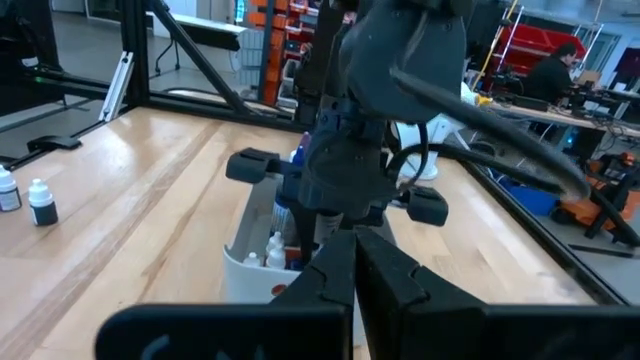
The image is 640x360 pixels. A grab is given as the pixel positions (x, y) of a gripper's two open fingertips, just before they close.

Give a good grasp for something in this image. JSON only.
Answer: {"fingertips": [[17, 215], [68, 206]]}

